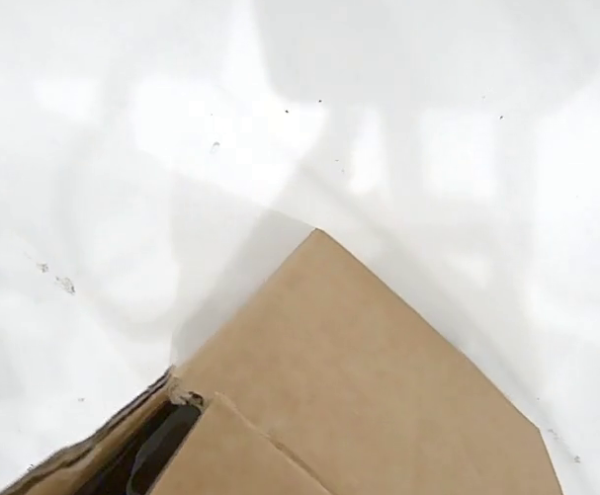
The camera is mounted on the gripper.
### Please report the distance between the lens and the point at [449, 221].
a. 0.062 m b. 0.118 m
b

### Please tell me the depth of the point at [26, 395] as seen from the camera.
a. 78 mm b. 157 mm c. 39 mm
b

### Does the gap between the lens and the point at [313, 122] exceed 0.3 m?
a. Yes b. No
b

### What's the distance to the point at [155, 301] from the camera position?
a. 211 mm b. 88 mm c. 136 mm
c

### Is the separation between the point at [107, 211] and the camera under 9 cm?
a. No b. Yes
a

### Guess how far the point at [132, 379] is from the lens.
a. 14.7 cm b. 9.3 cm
a

